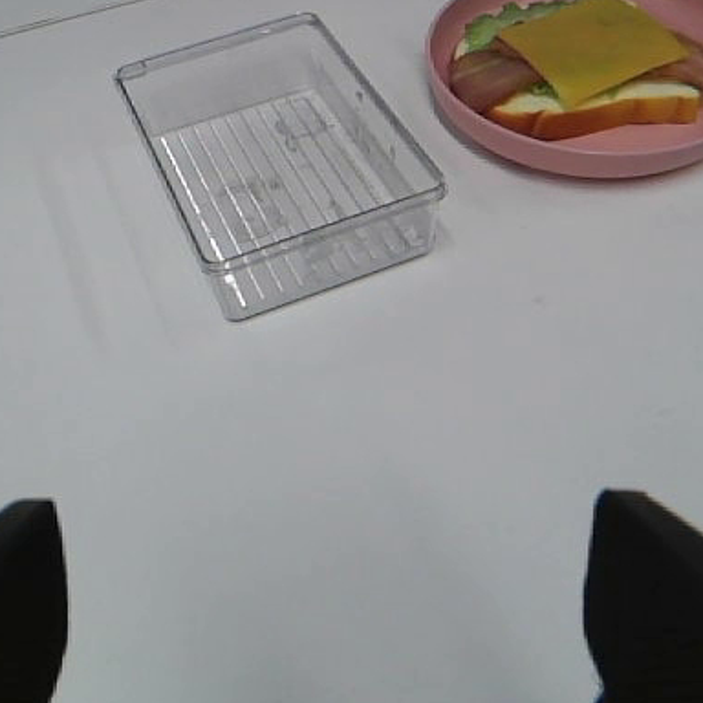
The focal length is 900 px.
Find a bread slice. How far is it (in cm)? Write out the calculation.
Pixel: (535, 114)
Endpoints: (494, 121), (699, 98)
Size in the image = √((699 − 494)² + (121 − 98)²) = 206 px
Physical size ≈ 12.0 cm
Depth = focal length × physical size / size in the image = 900 × 12.0 / 206 = 52.4 cm
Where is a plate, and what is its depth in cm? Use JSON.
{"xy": [694, 4], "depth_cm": 59.7}
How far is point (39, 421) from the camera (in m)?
0.442
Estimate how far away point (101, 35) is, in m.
0.664
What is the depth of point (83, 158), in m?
0.573
